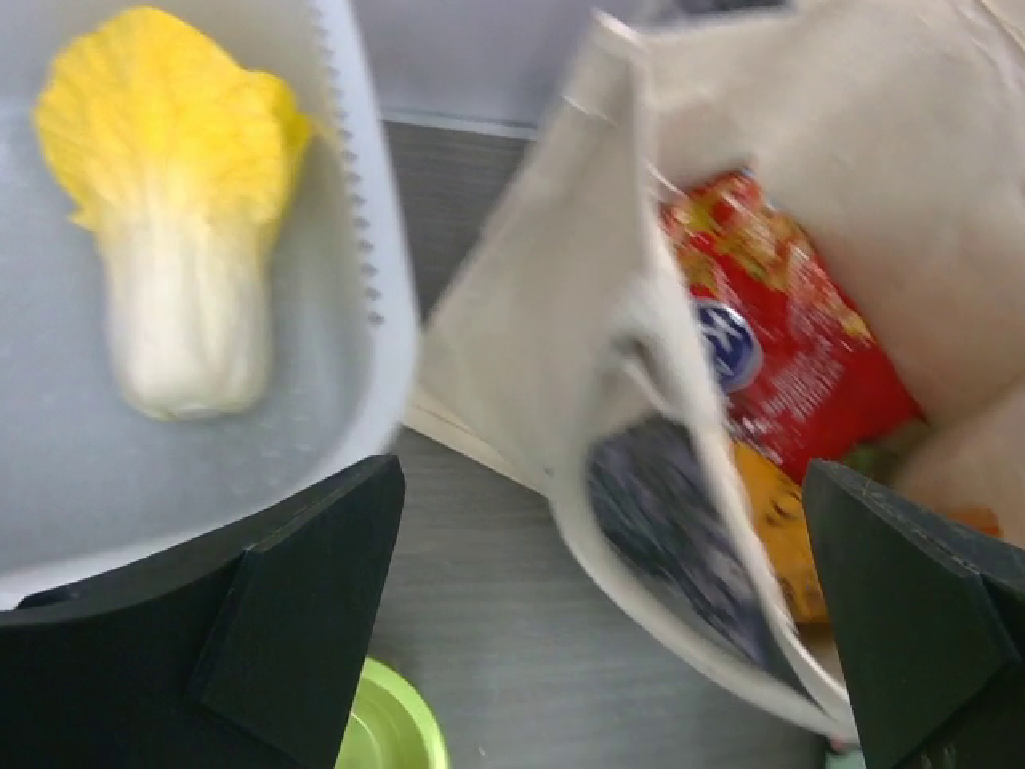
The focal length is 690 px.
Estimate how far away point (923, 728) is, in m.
0.093
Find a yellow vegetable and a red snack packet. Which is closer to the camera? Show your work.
Yellow vegetable: pixel (172, 128), depth ≈ 35.2 cm
Red snack packet: pixel (809, 380), depth ≈ 42.5 cm
Compare the depths: 35.2 < 42.5
Answer: yellow vegetable
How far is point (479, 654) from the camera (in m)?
0.404
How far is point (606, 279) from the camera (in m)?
0.201
